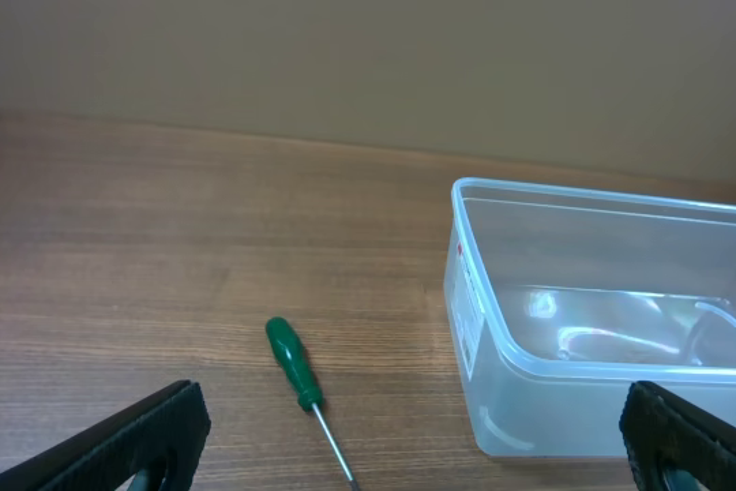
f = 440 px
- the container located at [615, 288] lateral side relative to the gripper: right
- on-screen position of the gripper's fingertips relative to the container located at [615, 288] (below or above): below
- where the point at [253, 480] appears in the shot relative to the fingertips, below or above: below
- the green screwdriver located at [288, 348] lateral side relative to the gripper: left
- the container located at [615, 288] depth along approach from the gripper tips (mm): 275
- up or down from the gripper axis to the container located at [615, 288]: down
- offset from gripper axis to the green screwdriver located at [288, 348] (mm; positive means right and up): -85, -113
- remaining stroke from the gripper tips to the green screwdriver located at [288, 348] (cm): 16
